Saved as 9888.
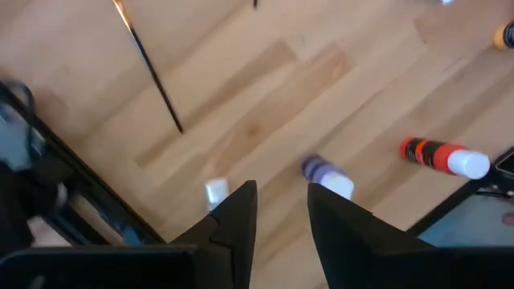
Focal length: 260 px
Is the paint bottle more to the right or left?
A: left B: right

B: right

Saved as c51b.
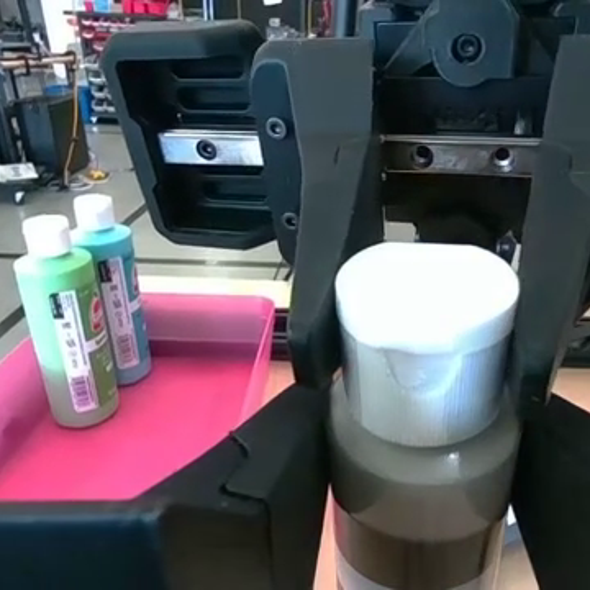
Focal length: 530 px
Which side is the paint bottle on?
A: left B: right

A: left

